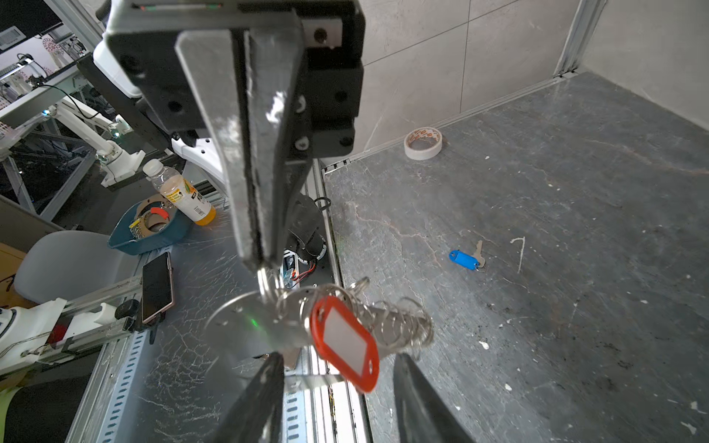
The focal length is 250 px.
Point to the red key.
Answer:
(346, 342)

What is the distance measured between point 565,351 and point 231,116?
1.551 ft

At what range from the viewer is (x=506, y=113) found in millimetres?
621

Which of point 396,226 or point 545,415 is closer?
point 545,415

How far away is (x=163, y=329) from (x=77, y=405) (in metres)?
0.258

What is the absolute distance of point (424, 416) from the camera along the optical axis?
0.063 m

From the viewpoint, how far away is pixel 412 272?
46.3 centimetres

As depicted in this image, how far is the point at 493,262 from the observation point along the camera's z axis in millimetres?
429

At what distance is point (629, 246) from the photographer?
383 millimetres

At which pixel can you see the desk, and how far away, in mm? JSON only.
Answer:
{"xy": [575, 268], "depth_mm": 389}

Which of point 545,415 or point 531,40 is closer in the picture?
point 545,415

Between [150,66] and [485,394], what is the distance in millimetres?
459

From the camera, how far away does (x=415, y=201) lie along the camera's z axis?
0.551m

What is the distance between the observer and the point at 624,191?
1.413ft

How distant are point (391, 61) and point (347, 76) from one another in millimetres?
590

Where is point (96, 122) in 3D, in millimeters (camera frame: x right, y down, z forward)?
(-914, -355, 938)

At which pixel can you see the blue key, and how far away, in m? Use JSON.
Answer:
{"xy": [464, 259], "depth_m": 0.443}

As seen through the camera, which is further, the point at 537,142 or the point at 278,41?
the point at 537,142

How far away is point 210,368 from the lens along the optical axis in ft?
1.548

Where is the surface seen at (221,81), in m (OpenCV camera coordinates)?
(-0.040, -0.045, 0.084)
